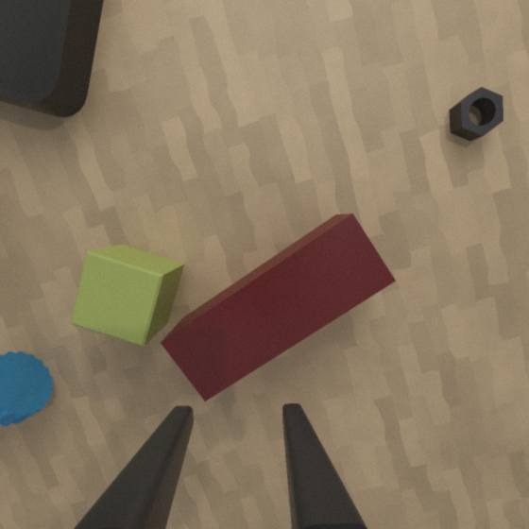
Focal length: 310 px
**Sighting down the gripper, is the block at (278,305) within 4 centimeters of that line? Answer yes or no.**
Yes.

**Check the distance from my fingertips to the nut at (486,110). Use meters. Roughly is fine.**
0.24 meters.

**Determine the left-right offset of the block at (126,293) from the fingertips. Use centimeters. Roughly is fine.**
7 centimeters to the left.

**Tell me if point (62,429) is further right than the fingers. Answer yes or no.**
No.

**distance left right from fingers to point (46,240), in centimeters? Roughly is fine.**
15 centimeters to the left.

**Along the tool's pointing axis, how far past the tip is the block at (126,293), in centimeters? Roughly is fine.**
8 centimeters.

